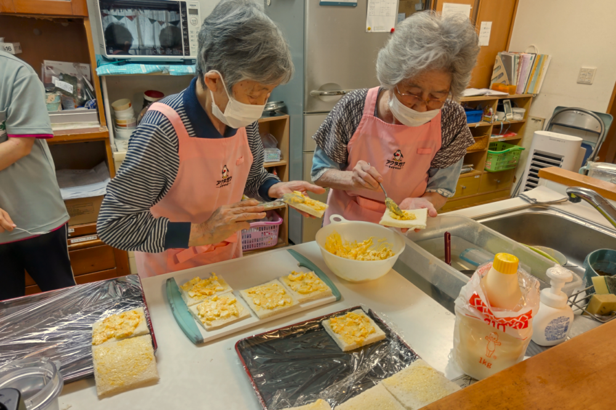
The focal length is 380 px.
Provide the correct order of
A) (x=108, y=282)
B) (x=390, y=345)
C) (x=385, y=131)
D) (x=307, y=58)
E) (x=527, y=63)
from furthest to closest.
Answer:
(x=527, y=63) → (x=307, y=58) → (x=385, y=131) → (x=108, y=282) → (x=390, y=345)

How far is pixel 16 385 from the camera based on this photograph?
0.70 metres

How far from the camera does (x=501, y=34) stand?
4.36m

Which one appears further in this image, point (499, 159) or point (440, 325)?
point (499, 159)

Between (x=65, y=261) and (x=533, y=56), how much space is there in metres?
4.69

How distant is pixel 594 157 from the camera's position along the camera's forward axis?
3.36 metres

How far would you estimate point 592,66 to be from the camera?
12.4 feet

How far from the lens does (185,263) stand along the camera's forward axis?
1.41 metres

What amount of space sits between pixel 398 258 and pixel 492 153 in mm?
3422

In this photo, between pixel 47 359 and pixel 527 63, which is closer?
pixel 47 359

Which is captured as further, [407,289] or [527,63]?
[527,63]

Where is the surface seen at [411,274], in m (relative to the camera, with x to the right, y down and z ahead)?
(0.38, 0.26, 1.41)

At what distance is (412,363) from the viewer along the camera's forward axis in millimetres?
951

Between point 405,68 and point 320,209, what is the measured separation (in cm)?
61

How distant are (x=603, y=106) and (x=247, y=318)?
4312 millimetres

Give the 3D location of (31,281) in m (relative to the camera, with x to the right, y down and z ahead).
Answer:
(-1.89, 0.53, 2.59)

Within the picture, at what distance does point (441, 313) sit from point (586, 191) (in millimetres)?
552

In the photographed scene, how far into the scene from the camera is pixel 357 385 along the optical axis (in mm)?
905

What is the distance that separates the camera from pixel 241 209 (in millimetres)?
1210

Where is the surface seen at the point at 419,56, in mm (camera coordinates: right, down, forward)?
(397, -531, 1350)

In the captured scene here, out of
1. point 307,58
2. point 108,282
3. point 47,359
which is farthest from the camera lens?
point 307,58

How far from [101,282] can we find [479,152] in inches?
166

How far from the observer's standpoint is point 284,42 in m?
1.17
